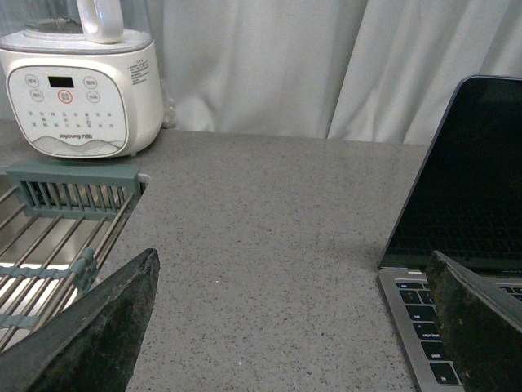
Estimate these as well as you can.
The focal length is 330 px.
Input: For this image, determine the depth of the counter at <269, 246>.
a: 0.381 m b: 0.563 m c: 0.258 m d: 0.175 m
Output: a
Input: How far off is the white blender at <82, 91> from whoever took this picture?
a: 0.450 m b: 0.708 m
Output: a
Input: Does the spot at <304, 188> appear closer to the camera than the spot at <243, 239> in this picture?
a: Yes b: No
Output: b
